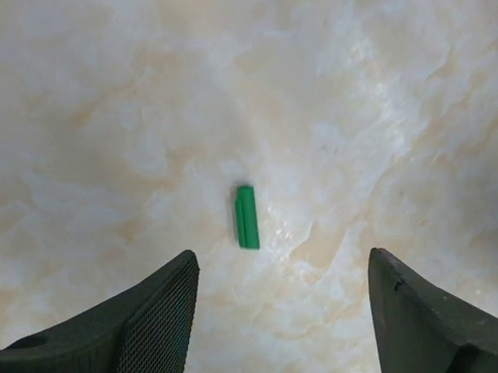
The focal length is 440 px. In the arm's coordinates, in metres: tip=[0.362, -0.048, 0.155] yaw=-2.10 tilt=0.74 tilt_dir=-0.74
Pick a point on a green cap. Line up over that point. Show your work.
Green cap: at (248, 216)
Spot straight below the gripper: (244, 204)
Error right in the image: about 0.002 m
Error up in the image: about -0.008 m
Image right, in the arm's axes = (cos(yaw), sin(yaw)) = (cos(-2.10), sin(-2.10)) = (-0.505, -0.863)
Image up, in the arm's axes = (-sin(yaw), cos(yaw)) = (0.863, -0.505)
Move = error right * image right + error up * image up = 0.002 * (-0.505, -0.863) + (-0.008) * (0.863, -0.505) = (-0.008, 0.002) m
Target = tip + move = (0.362, -0.048) + (-0.008, 0.002) = (0.354, -0.046) m
Length of the move = sqrt((-0.008)^2 + 0.002^2) = 0.008 m
Lined up before the move (within 0.02 m)? 0.008 < 0.02, so yes
